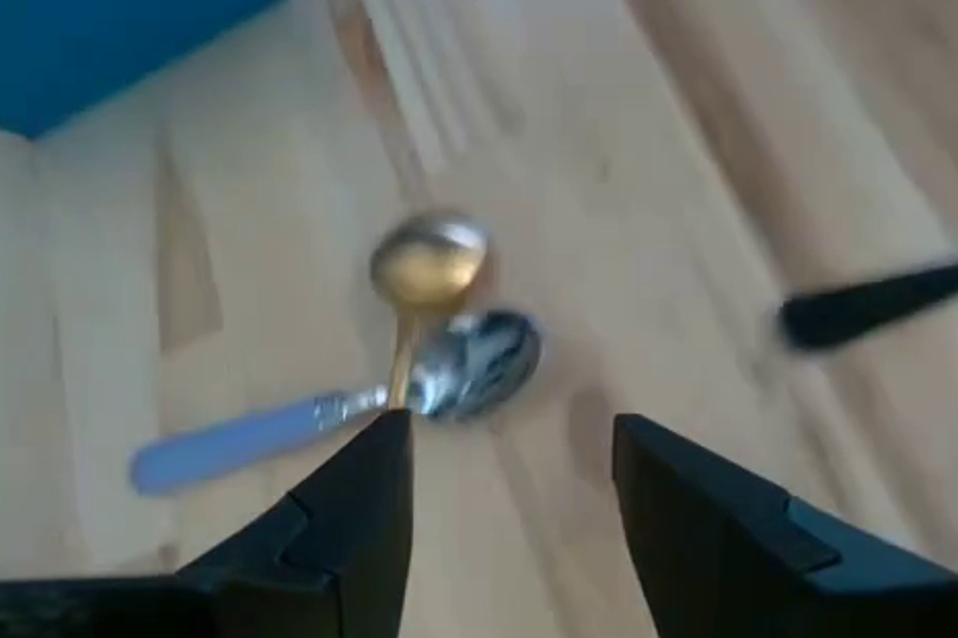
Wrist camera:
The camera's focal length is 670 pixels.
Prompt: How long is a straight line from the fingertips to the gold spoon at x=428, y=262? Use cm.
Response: 12.8 cm

